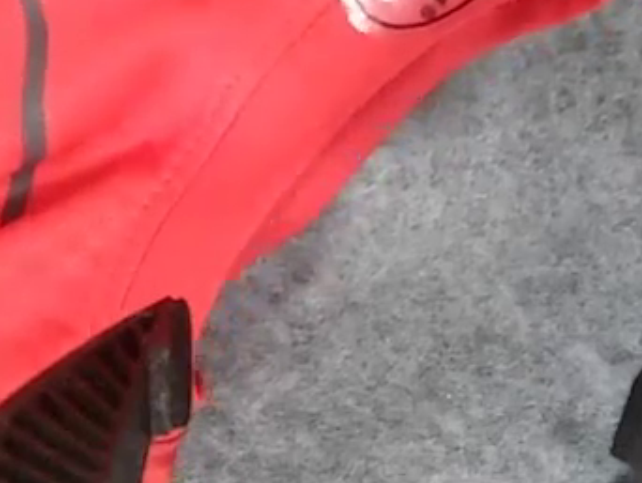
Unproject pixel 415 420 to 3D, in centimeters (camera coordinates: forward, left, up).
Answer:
(20.0, -2.1, -4.0)

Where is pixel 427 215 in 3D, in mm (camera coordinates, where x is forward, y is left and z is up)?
(172, -21, 5)

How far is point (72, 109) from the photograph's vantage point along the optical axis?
0.149 meters

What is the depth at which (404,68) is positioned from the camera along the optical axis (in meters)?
0.154

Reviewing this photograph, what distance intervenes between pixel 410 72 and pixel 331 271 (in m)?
0.046

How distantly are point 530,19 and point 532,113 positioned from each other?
0.77 inches

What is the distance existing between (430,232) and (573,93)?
3.8 centimetres

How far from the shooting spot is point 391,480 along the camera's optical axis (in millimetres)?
210

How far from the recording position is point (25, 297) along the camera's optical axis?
0.167 meters

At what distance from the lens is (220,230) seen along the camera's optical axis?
161mm

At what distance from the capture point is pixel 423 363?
0.629 ft

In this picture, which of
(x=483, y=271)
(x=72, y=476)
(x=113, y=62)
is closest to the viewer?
(x=72, y=476)

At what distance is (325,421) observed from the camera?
0.200m

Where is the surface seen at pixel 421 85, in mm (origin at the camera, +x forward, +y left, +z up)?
(156, -18, 28)

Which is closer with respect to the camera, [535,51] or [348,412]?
[535,51]

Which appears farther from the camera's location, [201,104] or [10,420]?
[201,104]

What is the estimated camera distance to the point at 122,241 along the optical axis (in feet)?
0.530

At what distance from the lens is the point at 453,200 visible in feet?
0.561

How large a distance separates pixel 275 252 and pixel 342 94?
0.127 feet

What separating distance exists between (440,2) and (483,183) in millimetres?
38

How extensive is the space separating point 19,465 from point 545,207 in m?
0.115

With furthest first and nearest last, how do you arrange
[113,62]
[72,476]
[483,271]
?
[483,271] > [113,62] > [72,476]

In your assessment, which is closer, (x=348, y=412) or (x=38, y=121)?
(x=38, y=121)
